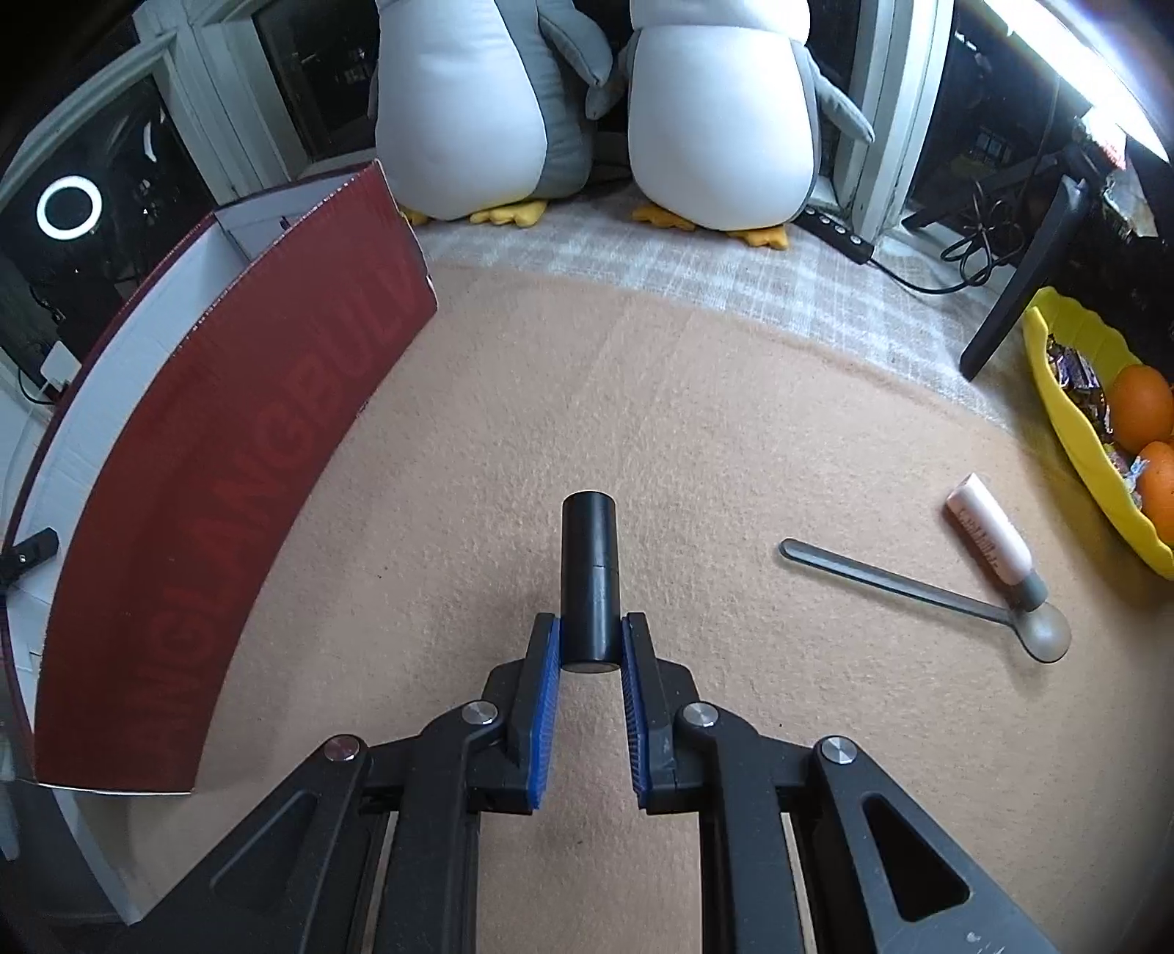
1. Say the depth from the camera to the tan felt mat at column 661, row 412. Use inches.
7.5 inches
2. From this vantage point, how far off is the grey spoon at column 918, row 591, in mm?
146 millimeters
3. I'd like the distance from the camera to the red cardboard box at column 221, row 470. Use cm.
13.5 centimeters
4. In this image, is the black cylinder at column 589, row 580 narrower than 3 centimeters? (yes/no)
Yes
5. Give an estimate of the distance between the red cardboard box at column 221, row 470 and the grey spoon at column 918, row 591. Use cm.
28.3 centimeters
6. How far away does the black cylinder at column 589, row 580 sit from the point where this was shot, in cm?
12.3 centimeters
